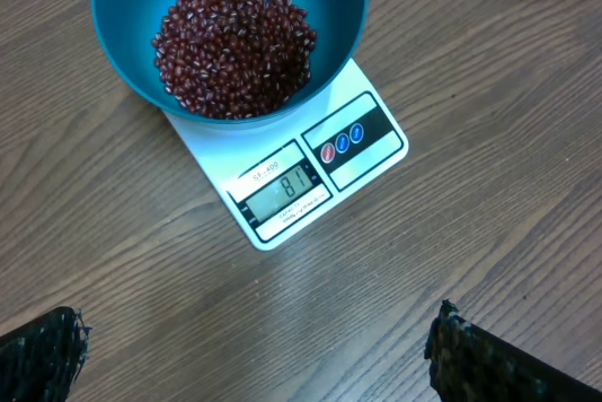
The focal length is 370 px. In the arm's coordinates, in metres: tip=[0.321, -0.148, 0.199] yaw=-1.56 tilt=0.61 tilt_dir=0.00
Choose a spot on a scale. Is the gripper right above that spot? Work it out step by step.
Scale: pixel (286, 164)
Going straight down, the gripper lands at: (255, 280)
Offset right in the image ≈ 0.023 m
Offset up in the image ≈ 0.092 m
Image right, in the arm's axes = (cos(yaw), sin(yaw)) = (cos(-1.56), sin(-1.56)) = (0.011, -1.000)
Image up, in the arm's axes = (-sin(yaw), cos(yaw)) = (1.000, 0.011)
Move = offset right × image right + offset up × image up = 0.023 × (0.011, -1.000) + 0.092 × (1.000, 0.011) = (0.092, -0.022) m
New position = tip + move = (0.321, -0.148) + (0.092, -0.022) = (0.413, -0.170) m
Length of the move = √(0.092² + (-0.022)²) = 0.095 m
Lined up (within 0.02 m)? 0.095 ≥ 0.02, so no
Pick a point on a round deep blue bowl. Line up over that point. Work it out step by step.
Round deep blue bowl: pixel (129, 16)
Going straight down, the gripper lands at: (255, 280)
Offset right in the image ≈ -0.090 m
Offset up in the image ≈ 0.182 m
Image right, in the arm's axes = (cos(yaw), sin(yaw)) = (cos(-1.56), sin(-1.56)) = (0.011, -1.000)
Image up, in the arm's axes = (-sin(yaw), cos(yaw)) = (1.000, 0.011)
Move = offset right × image right + offset up × image up = -0.090 × (0.011, -1.000) + 0.182 × (1.000, 0.011) = (0.181, 0.092) m
New position = tip + move = (0.321, -0.148) + (0.181, 0.092) = (0.502, -0.056) m
Length of the move = √(0.181² + 0.092²) = 0.203 m
Lined up before the move (within 0.02 m)? 0.203 ≥ 0.02, so no
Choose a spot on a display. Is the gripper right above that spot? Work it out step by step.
Display: pixel (292, 185)
Going straight down, the gripper lands at: (255, 280)
Offset right in the image ≈ 0.028 m
Offset up in the image ≈ 0.075 m
Image right, in the arm's axes = (cos(yaw), sin(yaw)) = (cos(-1.56), sin(-1.56)) = (0.011, -1.000)
Image up, in the arm's axes = (-sin(yaw), cos(yaw)) = (1.000, 0.011)
Move = offset right × image right + offset up × image up = 0.028 × (0.011, -1.000) + 0.075 × (1.000, 0.011) = (0.075, -0.027) m
New position = tip + move = (0.321, -0.148) + (0.075, -0.027) = (0.396, -0.175) m
Length of the move = √(0.075² + (-0.027)²) = 0.080 m
Lined up (within 0.02 m)? 0.080 ≥ 0.02, so no
